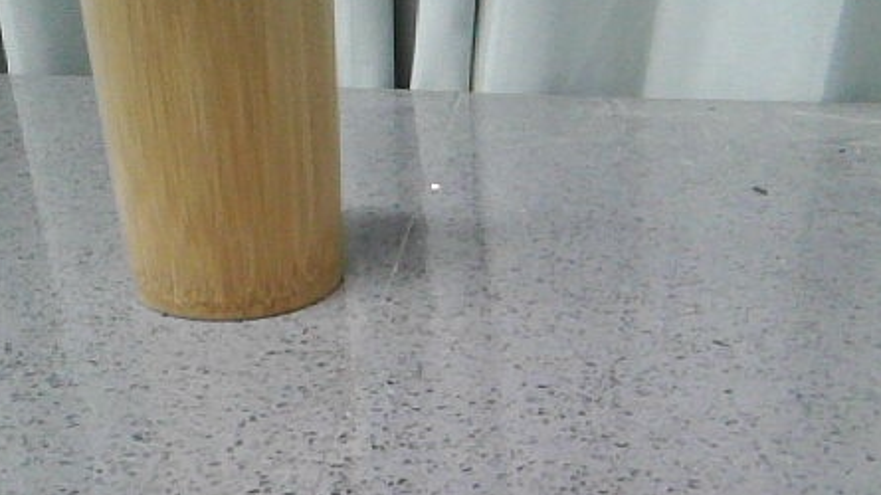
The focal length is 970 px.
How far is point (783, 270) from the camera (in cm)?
39.4
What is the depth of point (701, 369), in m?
0.320
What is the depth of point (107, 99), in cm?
32.0
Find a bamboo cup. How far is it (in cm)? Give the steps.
Pixel: (208, 6)
Edges: (102, 121), (335, 108)
Size in pixels = √((335 - 102)² + (121 - 108)²) = 233 px
Physical size ≈ 7.7 cm
Depth = focal length × physical size / size in pixels = 970 × 7.7 / 233 = 32.1 cm
